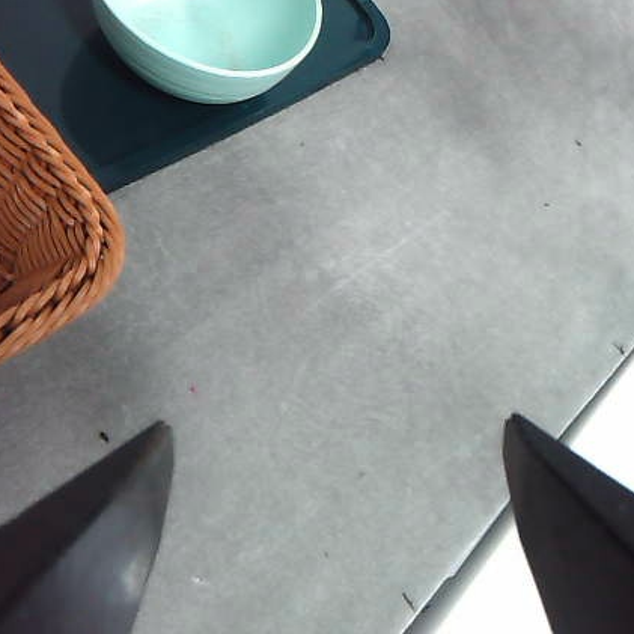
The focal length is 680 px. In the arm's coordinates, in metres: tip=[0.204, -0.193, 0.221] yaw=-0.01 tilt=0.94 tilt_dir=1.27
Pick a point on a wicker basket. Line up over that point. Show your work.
Wicker basket: pixel (0, 234)
Spot straight below the gripper: (170, 570)
Error right in the picture ≈ -0.091 m
Error up in the picture ≈ 0.125 m
Picture right, in the arm's axes = (cos(yaw), sin(yaw)) = (cos(-0.01), sin(-0.01)) = (1.000, -0.010)
Picture up, in the arm's axes = (-sin(yaw), cos(yaw)) = (0.010, 1.000)
Move = error right * picture right + error up * picture up = -0.091 * (1.000, -0.010) + 0.125 * (0.010, 1.000) = (-0.090, 0.126) m
New position = tip + move = (0.204, -0.193) + (-0.090, 0.126) = (0.114, -0.067) m
Distance to move = sqrt((-0.090)^2 + 0.126^2) = 0.155 m
Lined up before the move (within 0.02 m)? 0.155 >= 0.02, so no
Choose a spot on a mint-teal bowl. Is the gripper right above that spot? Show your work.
Mint-teal bowl: pixel (207, 5)
Spot straight below the gripper: (170, 570)
Error right in the picture ≈ -0.019 m (as if seen from straight overhead; perspective puts the point's pixel right of the landing spot)
Error up in the picture ≈ 0.302 m
Picture right, in the arm's axes = (cos(yaw), sin(yaw)) = (cos(-0.01), sin(-0.01)) = (1.000, -0.010)
Picture up, in the arm's axes = (-sin(yaw), cos(yaw)) = (0.010, 1.000)
Move = error right * picture right + error up * picture up = -0.019 * (1.000, -0.010) + 0.302 * (0.010, 1.000) = (-0.016, 0.302) m
New position = tip + move = (0.204, -0.193) + (-0.016, 0.302) = (0.188, 0.109) m
Distance to move = sqrt((-0.016)^2 + 0.302^2) = 0.302 m
Lined up (within 0.02 m)? 0.302 >= 0.02, so no
